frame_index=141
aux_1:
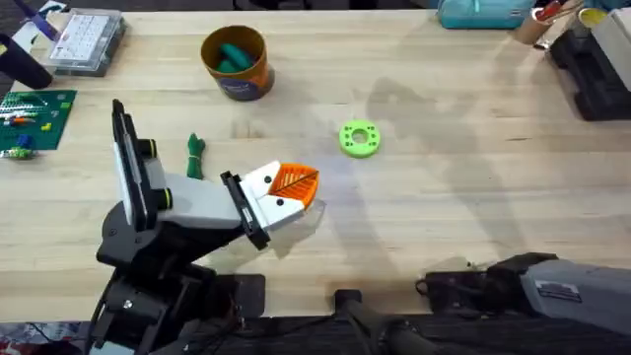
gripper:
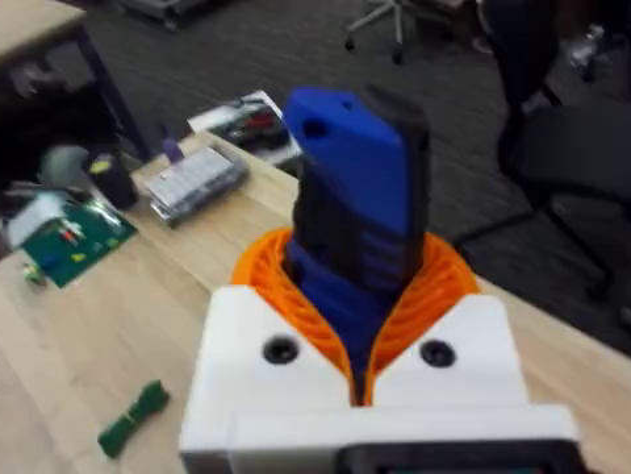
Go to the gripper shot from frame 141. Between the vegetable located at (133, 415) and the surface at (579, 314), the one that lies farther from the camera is the surface at (579, 314).
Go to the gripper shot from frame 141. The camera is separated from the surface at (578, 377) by 2.0ft.
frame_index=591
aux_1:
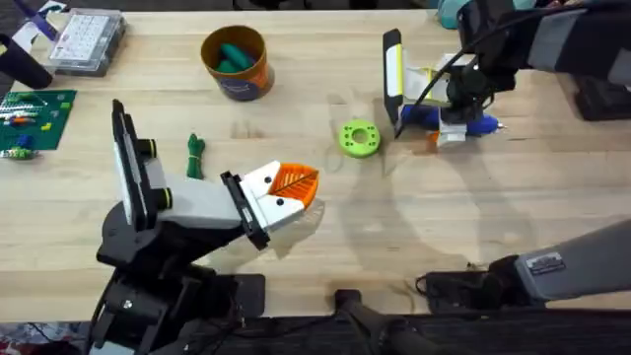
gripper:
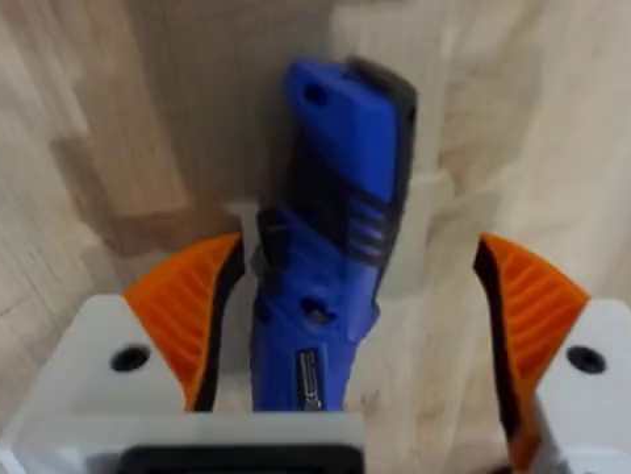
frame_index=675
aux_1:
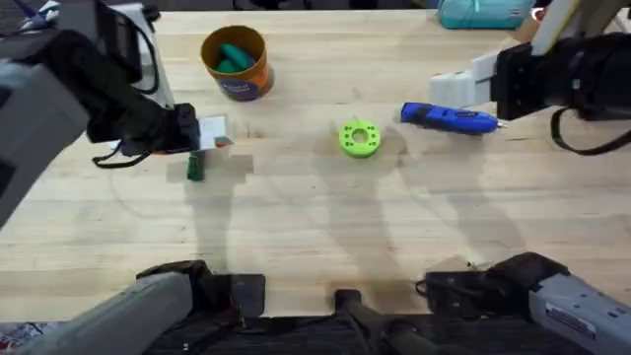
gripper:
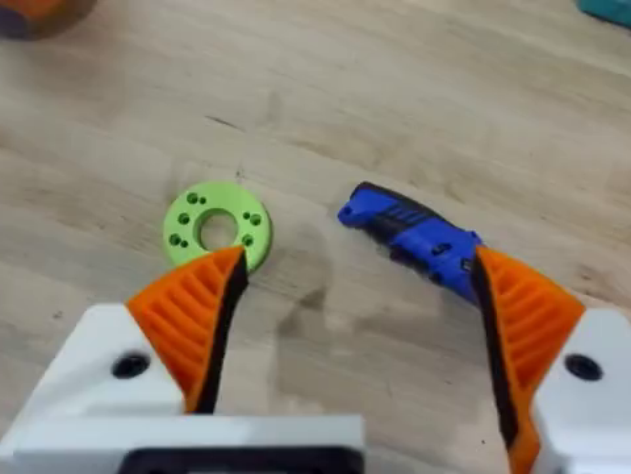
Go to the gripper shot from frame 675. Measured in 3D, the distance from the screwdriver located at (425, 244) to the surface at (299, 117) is 0.6ft.
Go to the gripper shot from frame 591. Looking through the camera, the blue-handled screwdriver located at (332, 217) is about 0.5ft away.
